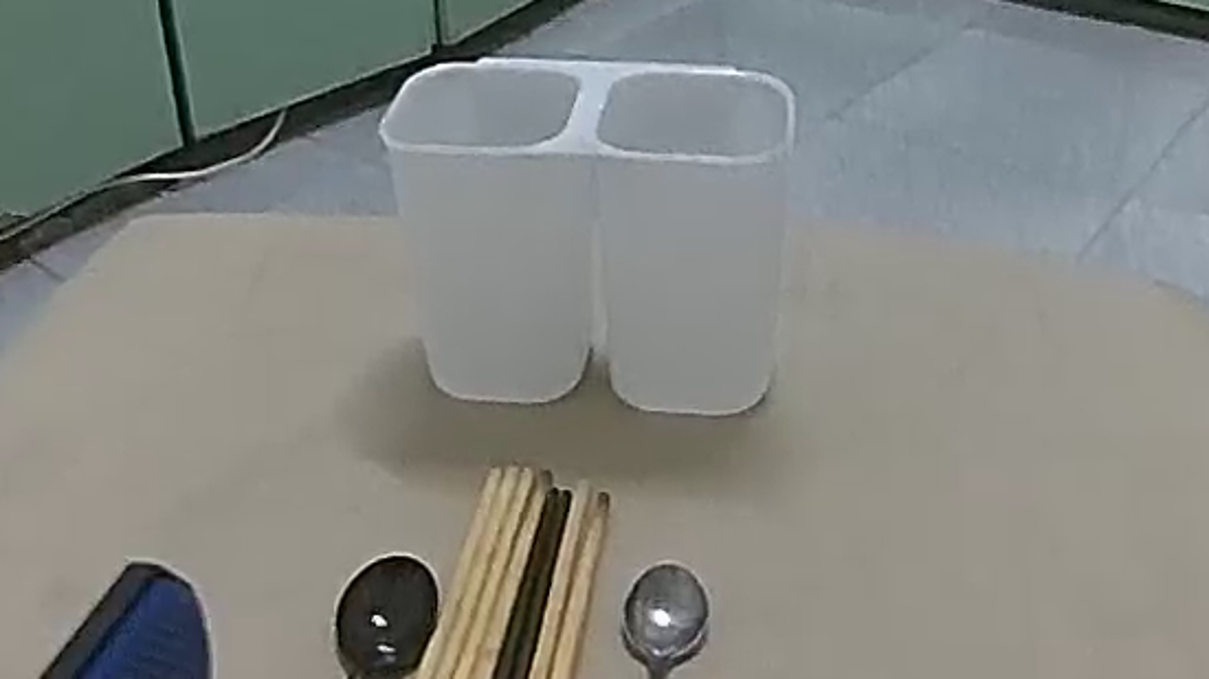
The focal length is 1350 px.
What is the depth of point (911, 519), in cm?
45.9
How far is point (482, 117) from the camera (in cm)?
51.6
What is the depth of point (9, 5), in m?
1.504
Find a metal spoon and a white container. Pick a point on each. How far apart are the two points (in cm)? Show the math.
Metal spoon: at (664, 611), depth ≈ 41.0 cm
White container: at (664, 205), depth ≈ 46.7 cm
Difference across the image ≈ 12.7 cm
Depth difference = 46.7 − 41.0 = 5.7 cm
Distance = √(difference across the image² + depth difference²) = √(12.7² + 5.7²) = 13.9 cm
